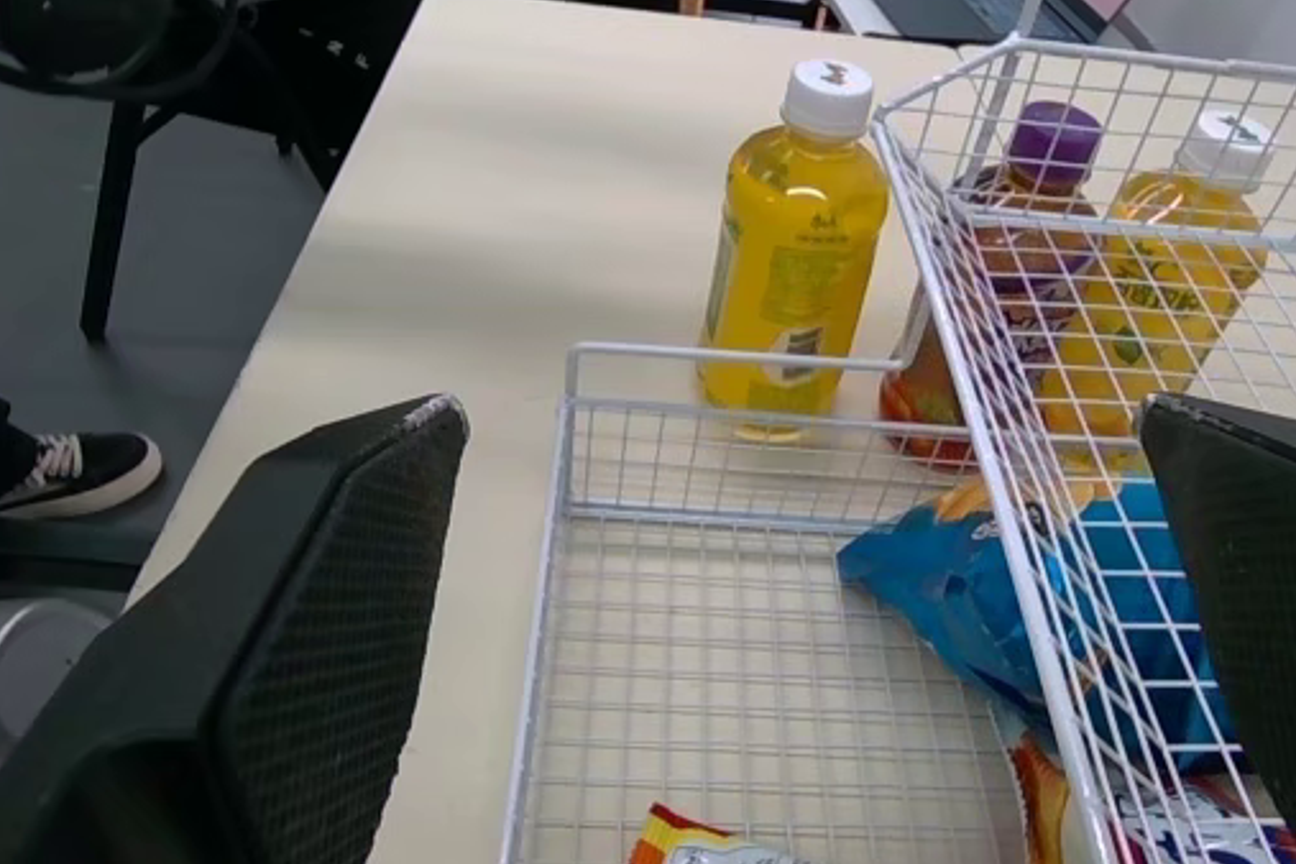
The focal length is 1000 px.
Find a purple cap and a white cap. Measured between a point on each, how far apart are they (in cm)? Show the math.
Purple cap: at (1054, 136), depth: about 29.3 cm
White cap: at (826, 95), depth: about 32.5 cm
Gap across the image: about 6.7 cm
Depth gap = 32.5 - 29.3 = 3.2 cm
Straight-line distance = sqrt(gap across the image^2 + depth gap^2) = sqrt(6.7^2 + 3.2^2) = 7.4 cm
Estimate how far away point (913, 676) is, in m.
0.327
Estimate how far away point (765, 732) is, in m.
0.307
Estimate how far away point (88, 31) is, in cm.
35.7
